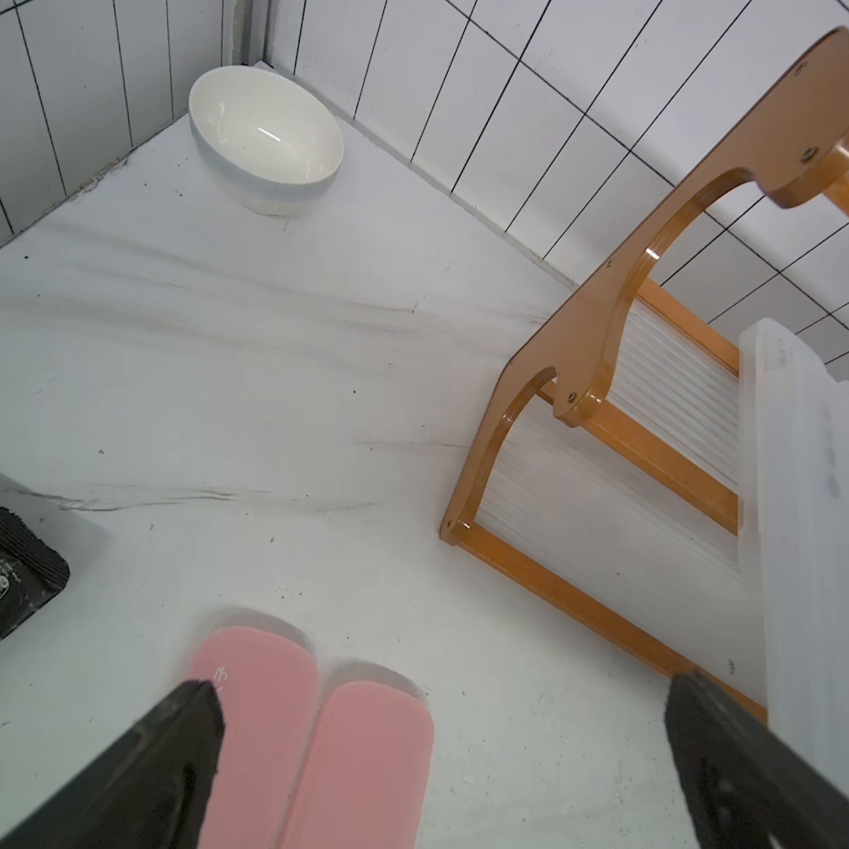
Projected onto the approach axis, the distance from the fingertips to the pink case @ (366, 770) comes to 0.111 m.
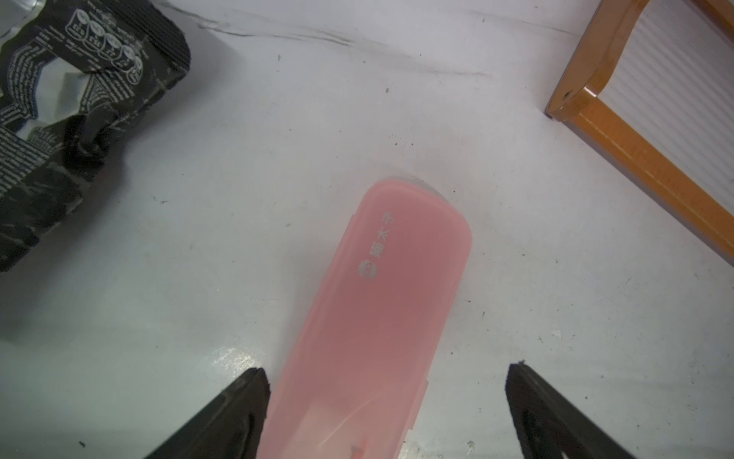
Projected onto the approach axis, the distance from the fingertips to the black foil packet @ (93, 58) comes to 0.081 m.
